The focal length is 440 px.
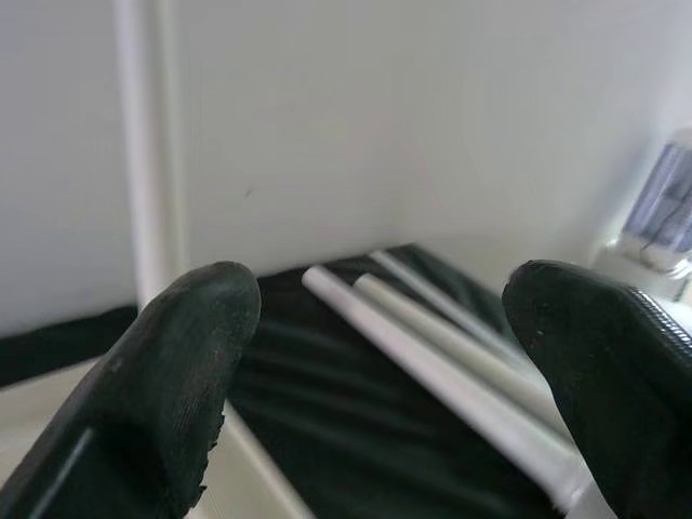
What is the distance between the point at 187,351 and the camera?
67 millimetres

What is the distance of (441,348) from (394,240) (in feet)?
1.03

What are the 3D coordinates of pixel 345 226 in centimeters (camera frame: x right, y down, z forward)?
(-1.0, -5.7, 72.4)

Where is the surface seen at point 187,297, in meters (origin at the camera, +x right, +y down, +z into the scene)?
(-0.027, 0.006, 0.073)

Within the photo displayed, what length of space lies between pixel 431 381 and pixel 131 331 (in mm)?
440

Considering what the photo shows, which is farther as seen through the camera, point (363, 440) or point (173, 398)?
point (363, 440)

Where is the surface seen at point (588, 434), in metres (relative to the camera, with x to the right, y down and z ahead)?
(0.041, 0.030, 0.075)

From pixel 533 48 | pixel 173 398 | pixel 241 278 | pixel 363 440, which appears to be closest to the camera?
pixel 173 398

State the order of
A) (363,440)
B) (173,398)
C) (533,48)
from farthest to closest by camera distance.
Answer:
(533,48) → (363,440) → (173,398)

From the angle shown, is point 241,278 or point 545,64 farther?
point 545,64

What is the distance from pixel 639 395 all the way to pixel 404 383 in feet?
1.44

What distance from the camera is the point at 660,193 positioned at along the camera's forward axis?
1149mm

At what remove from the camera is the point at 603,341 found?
70 mm

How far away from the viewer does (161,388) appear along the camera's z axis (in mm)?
61

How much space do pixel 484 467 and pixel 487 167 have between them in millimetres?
595

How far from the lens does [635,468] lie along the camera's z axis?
6.6 centimetres

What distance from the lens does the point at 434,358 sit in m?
0.49

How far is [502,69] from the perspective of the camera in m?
0.76

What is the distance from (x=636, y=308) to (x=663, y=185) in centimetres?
133.5

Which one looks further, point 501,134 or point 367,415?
point 501,134

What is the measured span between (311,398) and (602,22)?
865 mm

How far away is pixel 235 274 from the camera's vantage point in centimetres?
8.9

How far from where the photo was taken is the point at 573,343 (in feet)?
0.25
